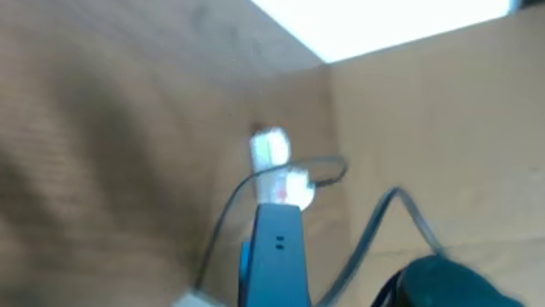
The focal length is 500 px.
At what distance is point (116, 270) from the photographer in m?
0.389

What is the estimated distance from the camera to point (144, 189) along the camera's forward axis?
440 mm

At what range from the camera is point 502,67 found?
94.2 cm

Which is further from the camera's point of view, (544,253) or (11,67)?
(544,253)

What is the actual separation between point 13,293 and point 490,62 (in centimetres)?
89.9

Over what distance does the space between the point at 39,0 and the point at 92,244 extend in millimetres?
180

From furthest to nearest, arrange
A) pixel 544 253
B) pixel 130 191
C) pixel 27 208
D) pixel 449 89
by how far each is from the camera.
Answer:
pixel 449 89 → pixel 544 253 → pixel 130 191 → pixel 27 208

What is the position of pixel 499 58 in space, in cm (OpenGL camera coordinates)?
(41.7, 17.4, -94.7)

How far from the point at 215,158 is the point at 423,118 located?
1.858 feet

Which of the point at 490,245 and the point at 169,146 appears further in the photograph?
the point at 490,245

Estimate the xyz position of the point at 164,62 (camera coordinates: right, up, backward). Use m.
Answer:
(-0.107, 0.089, -0.508)

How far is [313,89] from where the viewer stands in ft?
3.209

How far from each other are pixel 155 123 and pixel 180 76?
0.078 metres

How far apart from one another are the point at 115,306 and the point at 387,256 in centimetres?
72.4

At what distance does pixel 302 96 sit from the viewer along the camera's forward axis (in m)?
0.908

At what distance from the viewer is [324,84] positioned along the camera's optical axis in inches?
41.42

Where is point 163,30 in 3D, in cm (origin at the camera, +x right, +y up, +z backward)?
(-11.0, 12.3, -51.7)

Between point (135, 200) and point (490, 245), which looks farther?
point (490, 245)

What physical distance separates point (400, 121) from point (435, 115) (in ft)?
0.229

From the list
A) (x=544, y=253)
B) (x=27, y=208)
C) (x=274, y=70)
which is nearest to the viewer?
(x=27, y=208)

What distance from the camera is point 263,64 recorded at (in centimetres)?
76.4

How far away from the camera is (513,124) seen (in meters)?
0.924

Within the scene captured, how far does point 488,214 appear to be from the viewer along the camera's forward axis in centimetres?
92.9
